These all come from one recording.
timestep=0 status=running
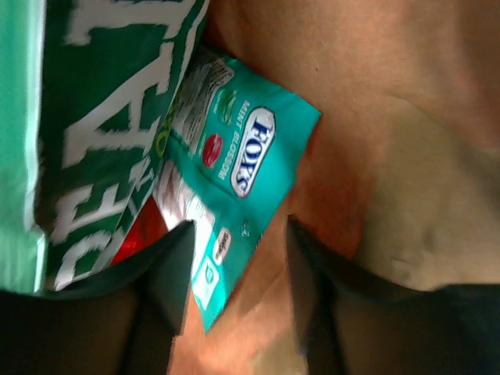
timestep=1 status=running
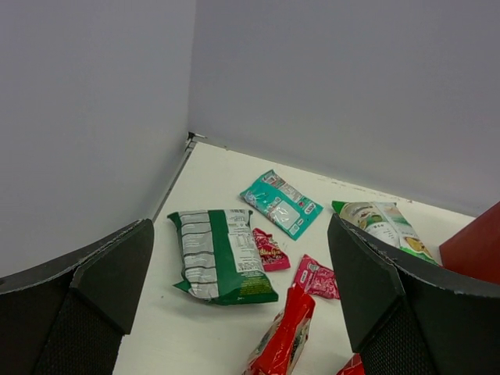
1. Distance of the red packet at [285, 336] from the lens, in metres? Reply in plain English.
From the look of it, the red packet at [285, 336] is 0.417 m from the camera.
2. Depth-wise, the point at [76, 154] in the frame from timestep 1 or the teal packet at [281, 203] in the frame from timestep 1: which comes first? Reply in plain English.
Looking at the point at [76, 154] in the frame from timestep 1 and the teal packet at [281, 203] in the frame from timestep 1, what sits nearer the lens is the point at [76, 154] in the frame from timestep 1.
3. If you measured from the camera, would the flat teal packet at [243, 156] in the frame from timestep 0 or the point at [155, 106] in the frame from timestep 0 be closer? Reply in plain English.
Of the point at [155, 106] in the frame from timestep 0 and the flat teal packet at [243, 156] in the frame from timestep 0, the one nearer the lens is the point at [155, 106] in the frame from timestep 0.
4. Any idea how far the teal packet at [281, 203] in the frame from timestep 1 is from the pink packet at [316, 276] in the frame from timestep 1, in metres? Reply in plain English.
The vector from the teal packet at [281, 203] in the frame from timestep 1 to the pink packet at [316, 276] in the frame from timestep 1 has a length of 0.201 m.
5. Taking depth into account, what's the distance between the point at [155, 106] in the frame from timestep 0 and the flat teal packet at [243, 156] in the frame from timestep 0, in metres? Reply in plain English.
The distance separating the point at [155, 106] in the frame from timestep 0 and the flat teal packet at [243, 156] in the frame from timestep 0 is roughly 0.052 m.
